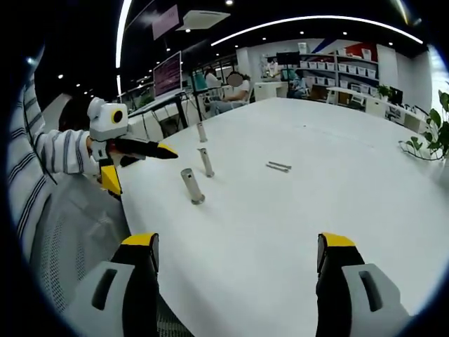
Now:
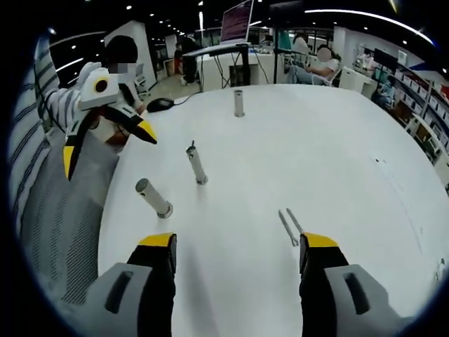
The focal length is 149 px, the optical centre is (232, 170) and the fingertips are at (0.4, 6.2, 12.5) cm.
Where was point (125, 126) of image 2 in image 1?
[142, 151]
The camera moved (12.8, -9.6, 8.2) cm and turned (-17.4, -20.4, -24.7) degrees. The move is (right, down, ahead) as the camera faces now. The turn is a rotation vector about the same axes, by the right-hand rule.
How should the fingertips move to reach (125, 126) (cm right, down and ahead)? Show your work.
Match in image 1: (142, 151)
Lens distortion: too large to triangulate
Depth by eye ≈ 19.7 cm
Right of the camera ≈ -18.1 cm
Down from the camera ≈ -7.5 cm
From the fingertips = (right, down, depth) - fingertips = (-18.1, -7.5, 19.7) - (0.4, 6.2, 12.5) = (-18.5, -13.7, 7.2) cm
Between the fingers? no
